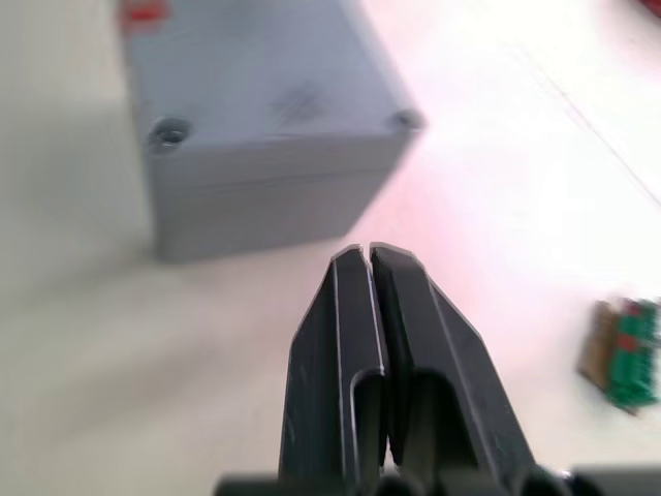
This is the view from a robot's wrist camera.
The distance between the lens and the lid near (258, 83) is 106 mm.
In this image, the depth of the spot at pixel (160, 53) is roughly 103 mm.
The vector from the spot at pixel (258, 68) to the spot at pixel (222, 89) has a length of 14 mm.
The camera depth at the spot at pixel (579, 337) is 179 mm.
From where the picture was taken, the spot at pixel (253, 190) is about 112 mm away.
